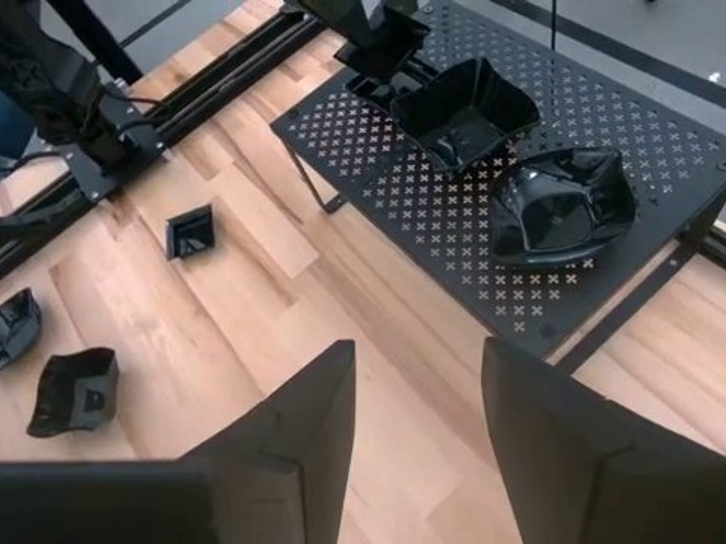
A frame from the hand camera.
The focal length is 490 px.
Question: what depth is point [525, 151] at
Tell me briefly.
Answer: The camera is 37.3 centimeters from point [525, 151].

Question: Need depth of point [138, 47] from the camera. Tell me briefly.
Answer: 246.6 centimeters, roughly.

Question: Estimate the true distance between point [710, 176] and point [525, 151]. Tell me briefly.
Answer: Roughly 12.4 centimeters in a straight line.

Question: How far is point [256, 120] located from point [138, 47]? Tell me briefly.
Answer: 222.9 centimeters

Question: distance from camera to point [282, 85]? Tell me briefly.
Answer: It's 70.1 centimeters away.

